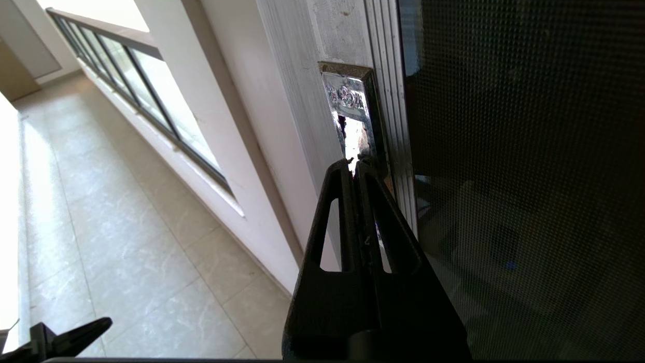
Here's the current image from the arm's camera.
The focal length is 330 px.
**Question:** How far back from the lens is the corridor floor located at (121, 226)?
(A) 2.52 m
(B) 7.44 m
(C) 4.33 m
**Answer:** A

**Question:** Guess how far the point at (211, 283) is from the lens.
(A) 1.30 m
(B) 1.90 m
**Answer:** B

**Question:** which is nearer, the point at (42, 272) or the point at (117, 158)
(A) the point at (42, 272)
(B) the point at (117, 158)
**Answer:** A

**Question:** Tell me how far into the scene the point at (150, 161) sits, measured from the camera.
(A) 0.87 m
(B) 2.02 m
(C) 1.33 m
(D) 3.09 m
**Answer:** D

**Question:** Estimate the camera's range to the point at (128, 194).
(A) 2.79 m
(B) 1.99 m
**Answer:** A

